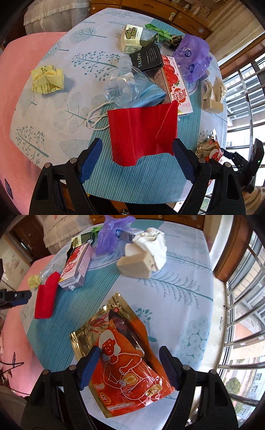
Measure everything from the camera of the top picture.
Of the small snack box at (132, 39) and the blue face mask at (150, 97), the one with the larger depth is the small snack box.
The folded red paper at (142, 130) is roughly 10.6 centimetres across.
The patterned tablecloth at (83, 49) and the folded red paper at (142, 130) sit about 24.4 centimetres from each other.
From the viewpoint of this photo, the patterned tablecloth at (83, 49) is 19.7 centimetres away.
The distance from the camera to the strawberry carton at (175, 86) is 18.3 centimetres.
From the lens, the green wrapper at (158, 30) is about 22.5 centimetres away.
